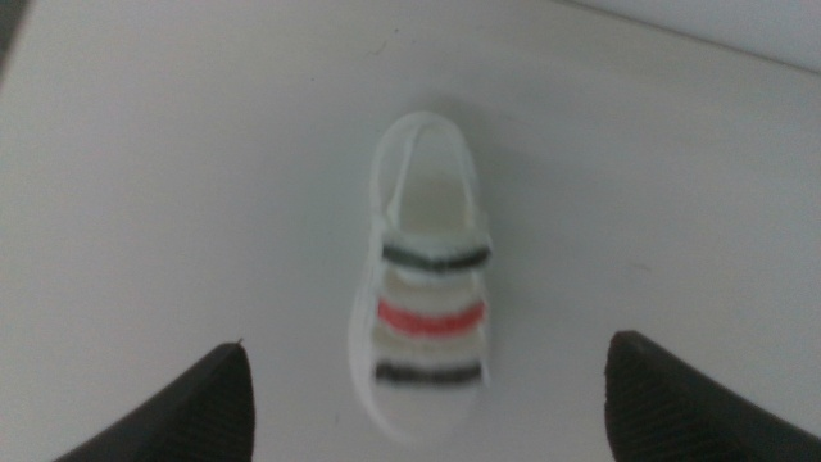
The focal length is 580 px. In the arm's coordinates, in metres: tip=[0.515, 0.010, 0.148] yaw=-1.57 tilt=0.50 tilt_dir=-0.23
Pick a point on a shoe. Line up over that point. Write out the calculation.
Shoe: pixel (417, 333)
Where the gripper would land: (389, 334)
Error right in the picture ≈ 0.012 m
Error up in the picture ≈ 0.000 m
Picture right, in the arm's axes = (cos(yaw), sin(yaw)) = (cos(-1.57), sin(-1.57)) = (0.001, -1.000)
Picture up, in the arm's axes = (-sin(yaw), cos(yaw)) = (1.000, 0.001)
Move = error right × picture right + error up × picture up = 0.012 × (0.001, -1.000) + 0.000 × (1.000, 0.001) = (0.000, -0.012) m
New position = tip + move = (0.515, 0.010) + (0.000, -0.012) = (0.515, -0.002) m
Length of the move = √(0.000² + (-0.012)²) = 0.012 m
Lined up to begin with (within 0.02 m)? 0.012 < 0.02, so yes
